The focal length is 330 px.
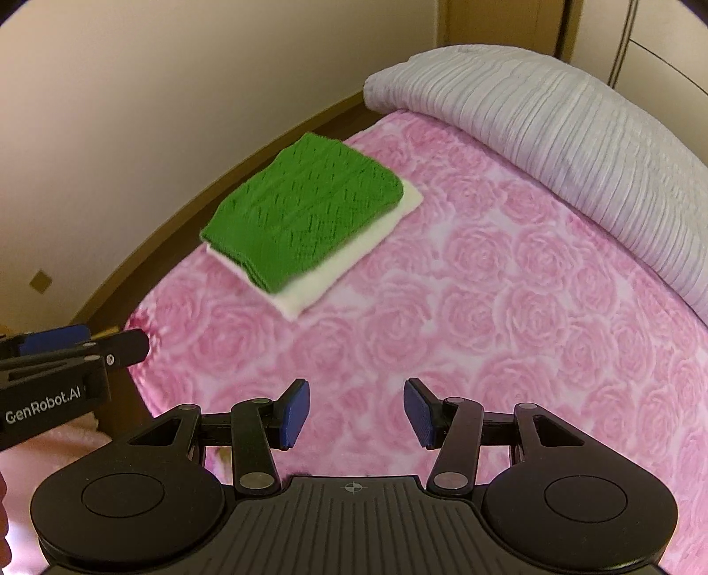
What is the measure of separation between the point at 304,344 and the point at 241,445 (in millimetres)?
404

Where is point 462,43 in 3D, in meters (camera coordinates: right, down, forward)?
(0.742, -1.812, 1.606)

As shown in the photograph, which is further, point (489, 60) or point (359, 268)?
point (489, 60)

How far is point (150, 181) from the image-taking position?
43.61 inches

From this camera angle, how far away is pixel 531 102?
54.3 centimetres

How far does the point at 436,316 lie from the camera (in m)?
0.489

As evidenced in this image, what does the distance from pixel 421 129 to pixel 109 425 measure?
149.3cm

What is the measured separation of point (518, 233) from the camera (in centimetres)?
55.0

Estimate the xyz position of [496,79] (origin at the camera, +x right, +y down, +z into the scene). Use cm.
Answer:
(34.1, -54.9, 59.0)

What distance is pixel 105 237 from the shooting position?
3.527 ft

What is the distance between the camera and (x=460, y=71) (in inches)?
24.86

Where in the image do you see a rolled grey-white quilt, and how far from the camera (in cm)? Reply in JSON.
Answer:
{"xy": [553, 133], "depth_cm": 51.9}

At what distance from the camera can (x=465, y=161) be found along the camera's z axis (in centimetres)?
63.4

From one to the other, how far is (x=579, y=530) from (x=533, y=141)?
28.53 inches

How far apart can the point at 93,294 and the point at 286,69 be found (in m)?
1.356

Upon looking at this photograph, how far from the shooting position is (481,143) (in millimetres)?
656

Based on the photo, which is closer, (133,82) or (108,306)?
(133,82)

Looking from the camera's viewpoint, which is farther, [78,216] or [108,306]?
[108,306]
